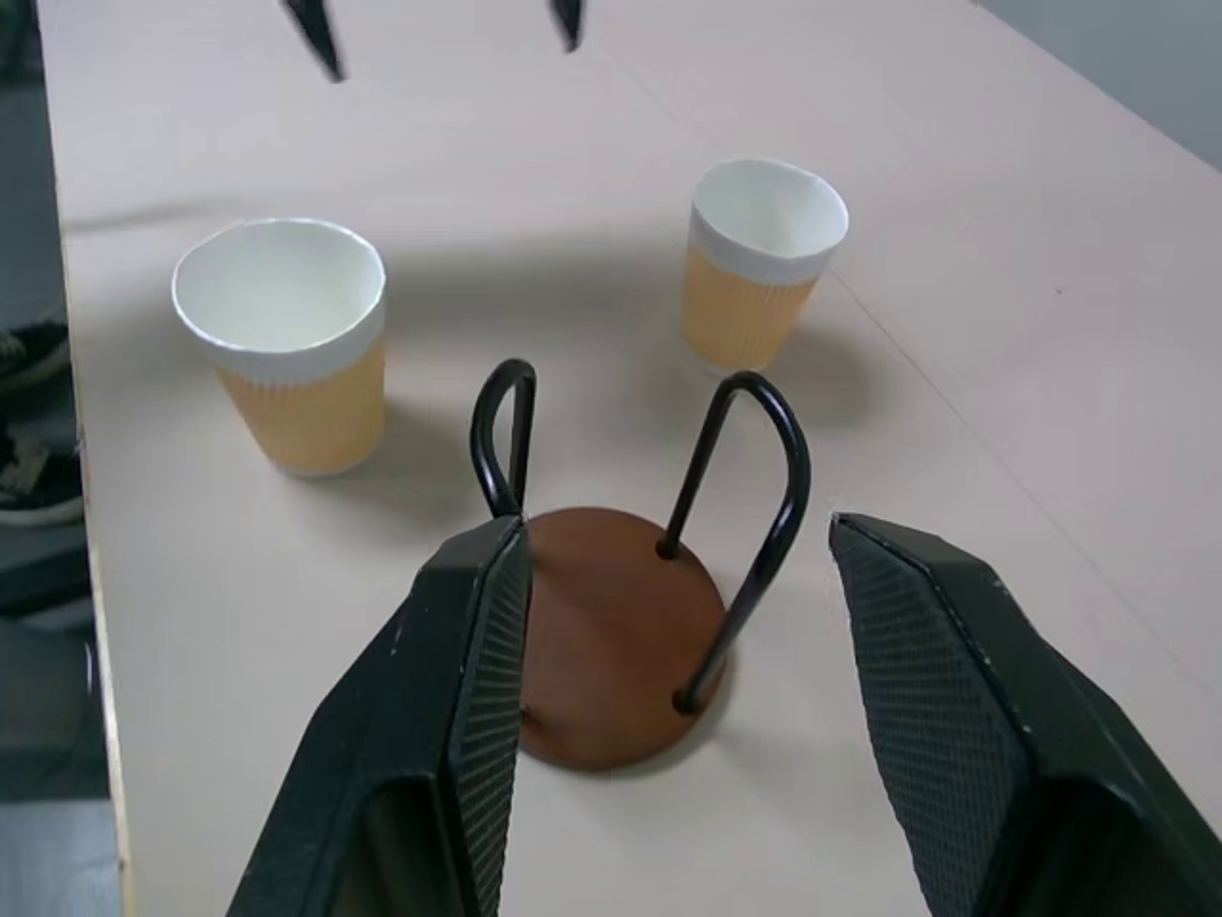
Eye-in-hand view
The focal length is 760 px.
Planning a pinch grasp on the paper cup at x=277, y=297: how wide is it? Use a full sentence. For the paper cup at x=277, y=297, the width is 66 mm.
How long do you think the paper cup at x=277, y=297 is? Use a full sentence. The longest measurement of the paper cup at x=277, y=297 is around 102 mm.
Compute the depth of the paper cup at x=277, y=297 in camera coordinates. Use a full sentence. The paper cup at x=277, y=297 has a depth from the camera of 299 mm.
